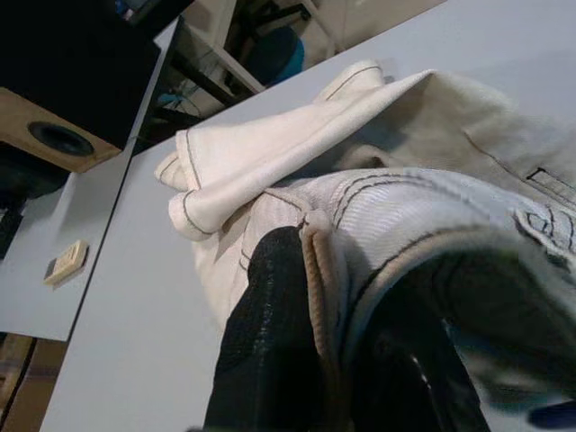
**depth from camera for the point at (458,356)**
Approx. 5.6 cm

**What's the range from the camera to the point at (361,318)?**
Approx. 6.1 cm

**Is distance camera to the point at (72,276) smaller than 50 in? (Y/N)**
Y

